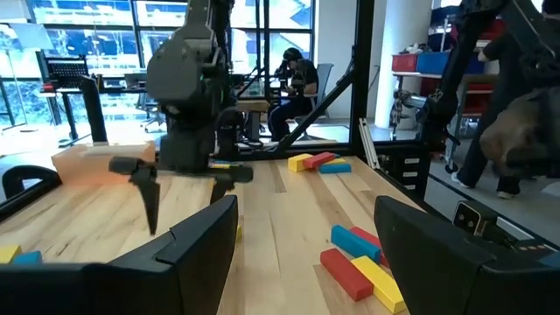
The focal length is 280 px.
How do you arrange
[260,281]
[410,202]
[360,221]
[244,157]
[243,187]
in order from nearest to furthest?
[260,281] < [360,221] < [410,202] < [243,187] < [244,157]

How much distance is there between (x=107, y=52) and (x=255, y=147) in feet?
12.326

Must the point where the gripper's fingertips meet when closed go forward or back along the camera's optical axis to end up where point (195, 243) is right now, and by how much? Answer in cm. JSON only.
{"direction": "back", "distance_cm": 4.2}

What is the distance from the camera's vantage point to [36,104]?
3522mm

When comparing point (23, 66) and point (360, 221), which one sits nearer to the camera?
point (360, 221)

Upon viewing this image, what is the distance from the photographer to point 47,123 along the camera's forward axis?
142.13 inches

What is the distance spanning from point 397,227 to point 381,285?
10.16 inches

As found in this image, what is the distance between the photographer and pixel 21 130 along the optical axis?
3.536 metres

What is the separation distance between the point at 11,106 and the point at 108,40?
1.431 metres

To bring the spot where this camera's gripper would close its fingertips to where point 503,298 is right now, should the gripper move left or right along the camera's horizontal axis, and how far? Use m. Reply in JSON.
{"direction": "right", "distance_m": 0.031}

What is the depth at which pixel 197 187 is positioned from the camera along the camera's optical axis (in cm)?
59.4

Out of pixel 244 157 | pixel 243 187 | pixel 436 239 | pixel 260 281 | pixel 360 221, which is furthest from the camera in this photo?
pixel 244 157

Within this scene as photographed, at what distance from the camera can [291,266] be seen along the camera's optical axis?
35.9 cm

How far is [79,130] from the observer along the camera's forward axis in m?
3.623

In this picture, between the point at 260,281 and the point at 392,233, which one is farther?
the point at 260,281

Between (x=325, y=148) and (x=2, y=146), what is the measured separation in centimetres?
417.9

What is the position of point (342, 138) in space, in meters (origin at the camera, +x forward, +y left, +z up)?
(0.943, -0.200, 0.073)

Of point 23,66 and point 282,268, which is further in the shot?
point 23,66

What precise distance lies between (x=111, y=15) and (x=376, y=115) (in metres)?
3.731

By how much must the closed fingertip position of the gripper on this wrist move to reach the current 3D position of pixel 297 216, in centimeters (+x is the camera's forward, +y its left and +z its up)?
(36.9, -1.5, -7.5)

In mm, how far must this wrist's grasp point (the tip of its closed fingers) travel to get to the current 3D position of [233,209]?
30

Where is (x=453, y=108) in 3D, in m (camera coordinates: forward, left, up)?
(0.817, -0.498, 0.153)

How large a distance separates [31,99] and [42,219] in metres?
4.159

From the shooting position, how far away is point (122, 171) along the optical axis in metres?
0.346

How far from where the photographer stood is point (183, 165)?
35.5cm

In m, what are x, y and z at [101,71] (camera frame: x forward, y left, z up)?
(3.610, 2.320, 1.148)

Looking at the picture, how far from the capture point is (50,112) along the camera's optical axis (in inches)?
141.23
